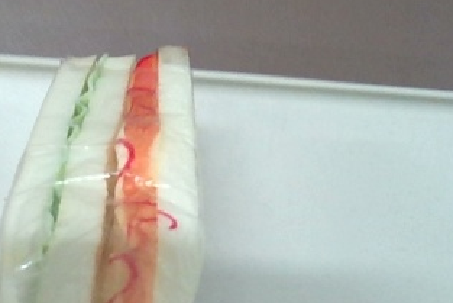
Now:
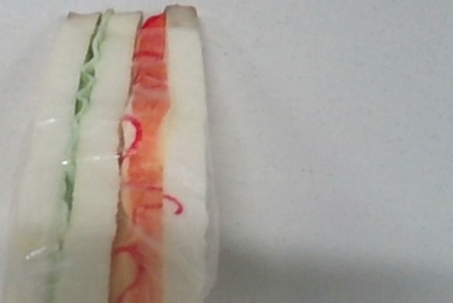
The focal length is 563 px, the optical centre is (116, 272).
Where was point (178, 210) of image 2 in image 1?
moved
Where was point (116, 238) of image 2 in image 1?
moved
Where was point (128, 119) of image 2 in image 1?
moved
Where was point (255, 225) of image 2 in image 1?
out of view
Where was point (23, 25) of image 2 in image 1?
hidden
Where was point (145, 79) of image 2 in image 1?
moved
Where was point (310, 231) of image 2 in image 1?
out of view
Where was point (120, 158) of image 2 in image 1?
moved
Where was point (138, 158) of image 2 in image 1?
moved
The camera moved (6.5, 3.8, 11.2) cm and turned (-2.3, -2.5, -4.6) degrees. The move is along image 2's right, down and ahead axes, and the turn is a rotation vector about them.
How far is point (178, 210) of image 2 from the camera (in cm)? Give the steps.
Match in image 1: it moved, so can't triangulate
Depth by eye ~ 13.7 cm
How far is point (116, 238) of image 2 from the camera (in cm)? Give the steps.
Match in image 1: it moved, so can't triangulate
Depth by eye ~ 13.5 cm
